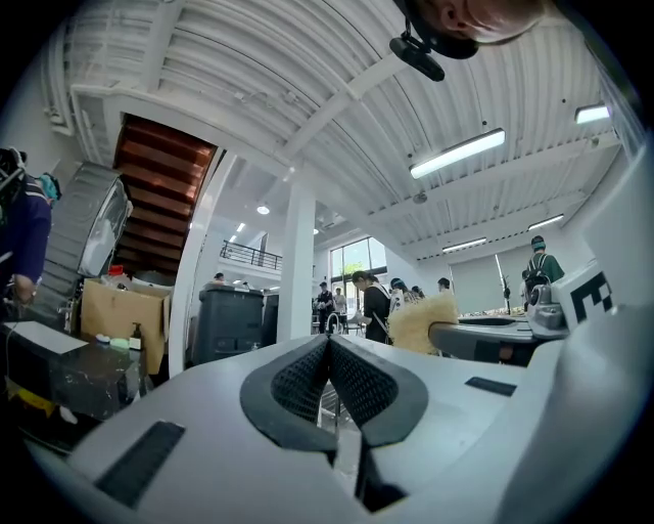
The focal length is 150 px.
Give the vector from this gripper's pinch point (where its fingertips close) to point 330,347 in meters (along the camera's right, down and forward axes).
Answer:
(-0.004, 0.007, -0.011)

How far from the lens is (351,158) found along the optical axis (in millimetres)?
1894

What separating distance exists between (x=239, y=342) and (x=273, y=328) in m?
0.517

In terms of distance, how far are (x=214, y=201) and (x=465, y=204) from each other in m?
4.370

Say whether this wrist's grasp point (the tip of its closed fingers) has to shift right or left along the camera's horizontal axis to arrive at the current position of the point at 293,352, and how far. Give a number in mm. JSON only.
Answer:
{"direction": "left", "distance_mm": 26}

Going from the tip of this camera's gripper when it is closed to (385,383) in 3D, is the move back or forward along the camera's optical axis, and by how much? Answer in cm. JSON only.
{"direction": "back", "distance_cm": 5.4}

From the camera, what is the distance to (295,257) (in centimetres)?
148.4

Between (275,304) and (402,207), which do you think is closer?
(275,304)

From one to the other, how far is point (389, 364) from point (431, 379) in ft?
0.068

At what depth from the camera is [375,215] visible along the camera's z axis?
3.081m

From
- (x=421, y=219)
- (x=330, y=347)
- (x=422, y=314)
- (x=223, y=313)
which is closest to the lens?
(x=330, y=347)

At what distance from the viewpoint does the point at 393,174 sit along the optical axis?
2144mm

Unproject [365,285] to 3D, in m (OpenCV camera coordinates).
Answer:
(0.412, 0.257, 1.545)

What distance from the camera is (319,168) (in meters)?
2.075

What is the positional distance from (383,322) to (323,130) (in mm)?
2190

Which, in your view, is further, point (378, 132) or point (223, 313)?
point (378, 132)

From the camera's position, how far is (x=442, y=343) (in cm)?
12.3

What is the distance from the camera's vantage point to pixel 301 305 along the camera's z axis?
4.595ft

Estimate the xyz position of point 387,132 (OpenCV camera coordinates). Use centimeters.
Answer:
(75.4, -154.0, 147.3)

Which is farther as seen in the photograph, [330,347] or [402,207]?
[402,207]

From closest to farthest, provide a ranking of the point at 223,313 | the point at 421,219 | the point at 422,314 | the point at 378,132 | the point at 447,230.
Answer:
the point at 422,314 → the point at 223,313 → the point at 378,132 → the point at 421,219 → the point at 447,230

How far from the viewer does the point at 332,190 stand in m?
2.284

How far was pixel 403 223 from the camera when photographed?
3.366 meters

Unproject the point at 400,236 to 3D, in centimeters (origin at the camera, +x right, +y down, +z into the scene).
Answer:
(206.4, -64.0, 398.8)

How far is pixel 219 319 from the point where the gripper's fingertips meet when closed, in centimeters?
143.3

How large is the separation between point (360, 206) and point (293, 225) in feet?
5.665

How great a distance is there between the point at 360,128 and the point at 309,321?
2.223 metres
